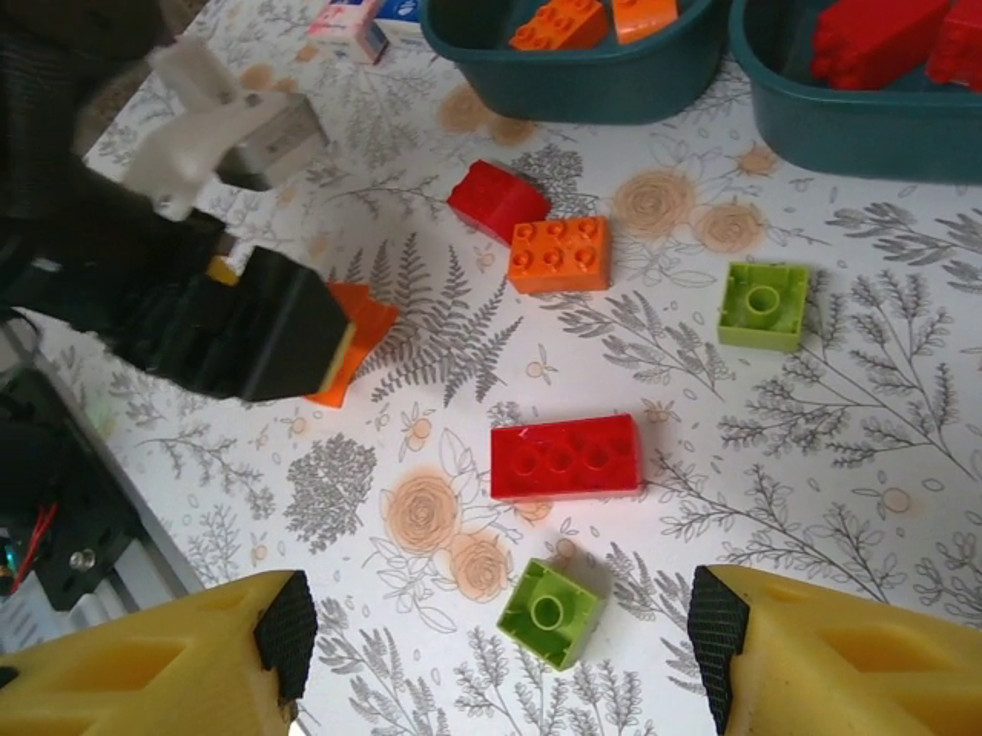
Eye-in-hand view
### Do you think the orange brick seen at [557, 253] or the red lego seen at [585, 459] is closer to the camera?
red lego

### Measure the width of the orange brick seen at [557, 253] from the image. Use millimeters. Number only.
34

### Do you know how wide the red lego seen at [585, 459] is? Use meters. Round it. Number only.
0.03

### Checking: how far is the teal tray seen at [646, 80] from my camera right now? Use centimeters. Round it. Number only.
29

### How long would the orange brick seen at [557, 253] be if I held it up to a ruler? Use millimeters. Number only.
48

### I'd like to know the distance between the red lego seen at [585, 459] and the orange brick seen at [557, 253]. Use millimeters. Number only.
101

